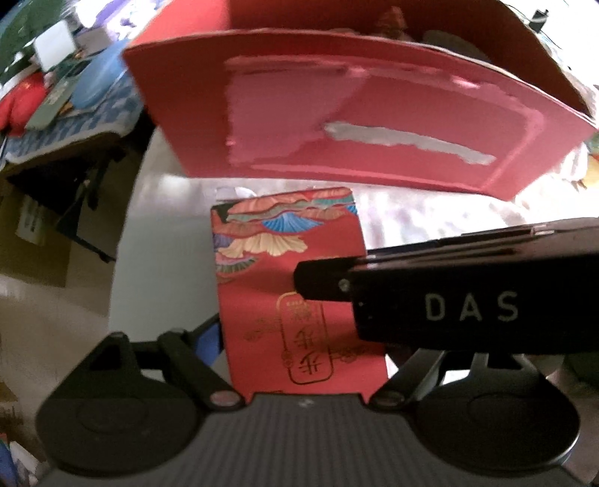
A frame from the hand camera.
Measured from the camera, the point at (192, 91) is 123 mm away.
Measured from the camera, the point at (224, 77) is 115 mm away.
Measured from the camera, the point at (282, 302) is 126 mm away.
